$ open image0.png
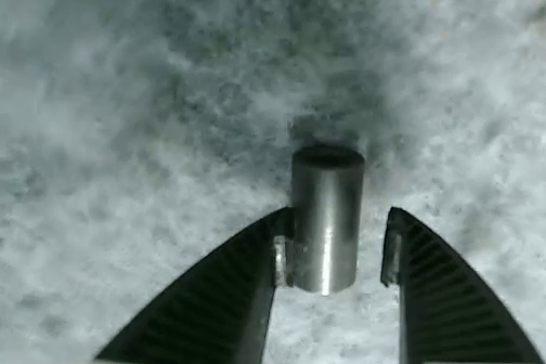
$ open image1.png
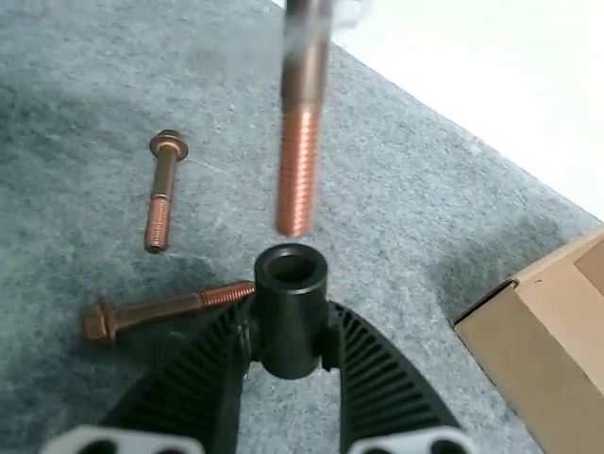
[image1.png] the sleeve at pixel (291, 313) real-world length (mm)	39
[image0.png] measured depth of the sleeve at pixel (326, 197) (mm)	113
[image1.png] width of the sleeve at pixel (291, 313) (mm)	21
